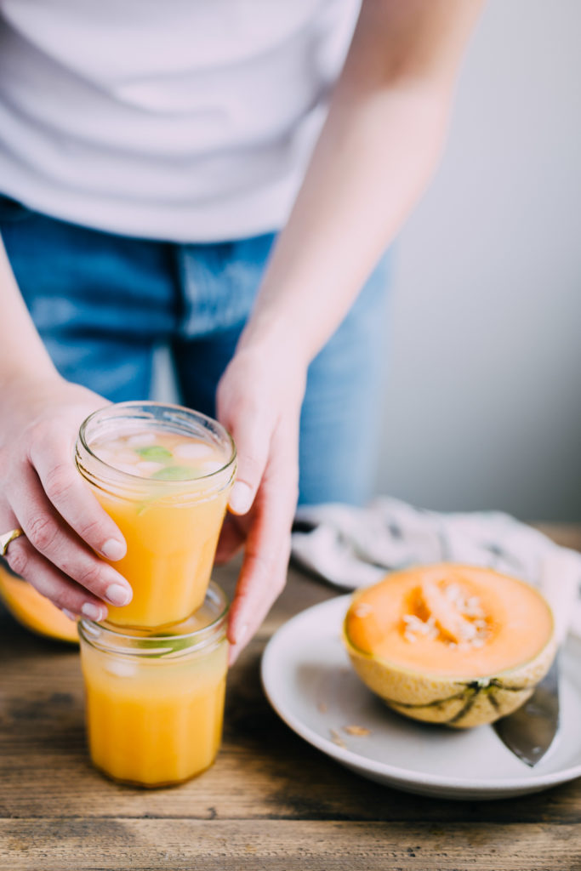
(1) Is it the case that the cantaloupe half at 451,642 is closer to the camera than the surface at 338,125? Reply YES or NO.
Solution: YES
(2) between the surface at 426,595 and the glass jar at 160,500 which is further from camera
Solution: the surface at 426,595
(3) Need depth of the surface at 498,601 from the camera. Measure in cm.
Solution: around 74.8 cm
(4) How long would a straight line from the glass jar at 160,500 to the surface at 498,601 be in cm?
Solution: around 22.5 cm
(5) How far is the cantaloupe half at 451,642 located from the surface at 196,651 in cm?
Solution: around 14.1 cm
(6) Given 100 cm, is the surface at 196,651 nearer the camera than that? Reply YES or NO.
Solution: YES
